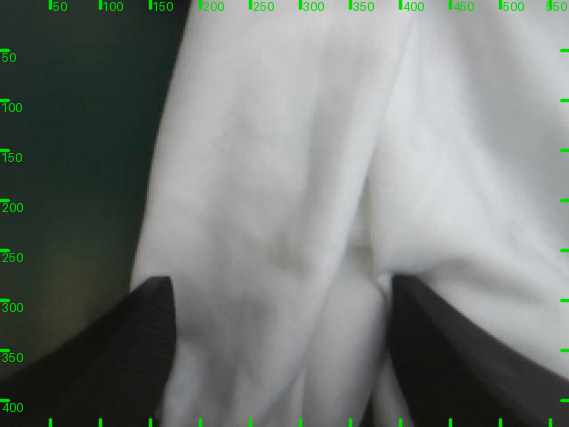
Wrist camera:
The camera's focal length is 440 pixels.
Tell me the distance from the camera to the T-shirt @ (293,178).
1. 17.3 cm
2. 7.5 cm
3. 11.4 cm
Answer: 3
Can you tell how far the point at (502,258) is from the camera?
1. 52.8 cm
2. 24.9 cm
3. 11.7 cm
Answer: 3
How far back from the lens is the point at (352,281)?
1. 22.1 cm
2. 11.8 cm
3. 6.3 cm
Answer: 2
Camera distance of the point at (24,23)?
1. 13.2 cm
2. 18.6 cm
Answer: 1
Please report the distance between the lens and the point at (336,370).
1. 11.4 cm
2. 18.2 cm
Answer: 1
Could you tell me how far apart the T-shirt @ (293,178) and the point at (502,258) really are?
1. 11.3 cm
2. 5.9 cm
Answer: 2
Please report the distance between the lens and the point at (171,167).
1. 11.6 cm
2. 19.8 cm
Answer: 1
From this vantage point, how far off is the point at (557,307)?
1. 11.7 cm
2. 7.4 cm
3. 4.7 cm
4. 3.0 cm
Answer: 1
